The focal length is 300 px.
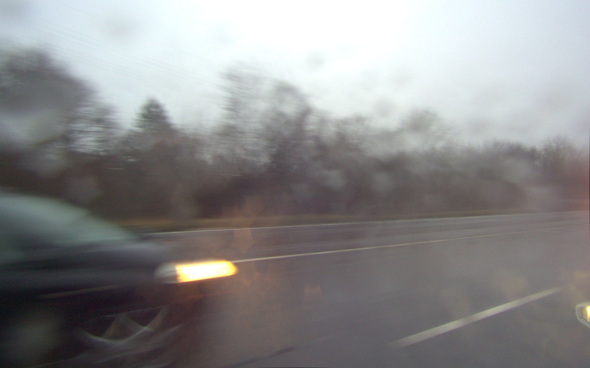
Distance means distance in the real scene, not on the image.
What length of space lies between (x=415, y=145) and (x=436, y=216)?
19618mm

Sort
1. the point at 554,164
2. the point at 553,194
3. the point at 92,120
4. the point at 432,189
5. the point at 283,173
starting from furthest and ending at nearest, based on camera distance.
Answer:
the point at 554,164 → the point at 553,194 → the point at 432,189 → the point at 283,173 → the point at 92,120

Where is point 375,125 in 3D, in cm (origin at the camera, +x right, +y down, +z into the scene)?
(654, -489, 2529)

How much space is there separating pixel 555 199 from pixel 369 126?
25703 mm

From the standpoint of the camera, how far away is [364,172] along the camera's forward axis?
2132cm

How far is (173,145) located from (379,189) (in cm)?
2403

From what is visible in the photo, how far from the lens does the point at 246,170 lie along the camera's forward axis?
18245mm

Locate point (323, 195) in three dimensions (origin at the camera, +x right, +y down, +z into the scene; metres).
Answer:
(1.87, 0.67, 21.54)

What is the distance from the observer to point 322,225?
37.4 ft

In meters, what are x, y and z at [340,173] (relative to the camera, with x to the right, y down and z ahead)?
(2.92, -0.84, 20.72)

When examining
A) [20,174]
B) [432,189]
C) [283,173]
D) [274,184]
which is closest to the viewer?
[20,174]

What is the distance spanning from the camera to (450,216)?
15.5 meters

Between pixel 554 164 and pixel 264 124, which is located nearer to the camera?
pixel 264 124

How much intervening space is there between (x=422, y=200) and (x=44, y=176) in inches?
910

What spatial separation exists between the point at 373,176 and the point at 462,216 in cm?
1476

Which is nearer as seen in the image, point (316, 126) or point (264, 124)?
point (264, 124)

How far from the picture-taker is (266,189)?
1762 cm

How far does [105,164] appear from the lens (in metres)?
14.0

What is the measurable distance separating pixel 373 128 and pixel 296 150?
672cm

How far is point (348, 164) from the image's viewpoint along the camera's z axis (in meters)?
21.9

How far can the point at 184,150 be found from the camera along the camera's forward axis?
15.9m

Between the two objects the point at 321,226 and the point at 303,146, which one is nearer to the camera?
the point at 321,226

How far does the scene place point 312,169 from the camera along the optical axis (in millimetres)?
20106
